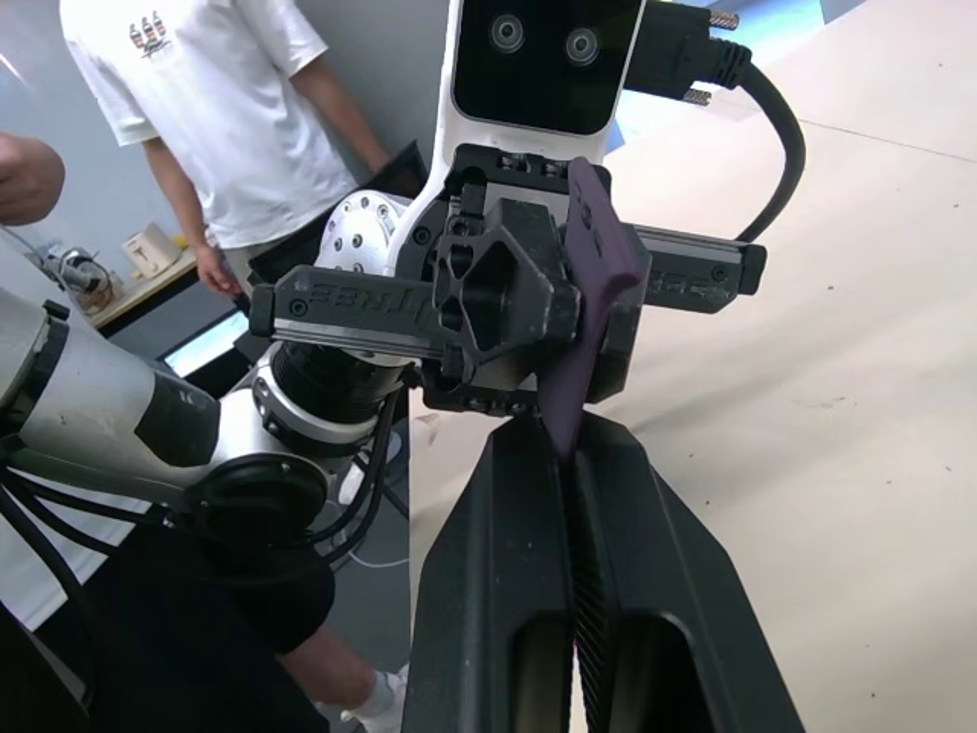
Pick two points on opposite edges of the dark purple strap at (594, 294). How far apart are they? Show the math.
True span ≈ 3.4 cm
Edge pixels: (572, 451), (608, 198)
Span in the image = √((608 − 572)² + (451 − 198)²) = 256 px
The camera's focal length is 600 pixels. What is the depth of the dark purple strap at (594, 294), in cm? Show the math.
Depth = focal length × true span ÷ span in the image = 600 × 3.4 ÷ 256 = 8.0 cm
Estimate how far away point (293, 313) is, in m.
0.135
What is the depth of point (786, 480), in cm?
25.2
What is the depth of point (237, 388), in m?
0.317
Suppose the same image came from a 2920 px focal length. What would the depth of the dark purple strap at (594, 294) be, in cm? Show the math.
Depth = focal length × true span ÷ span in the image = 2920 × 3.4 ÷ 256 = 38.8 cm
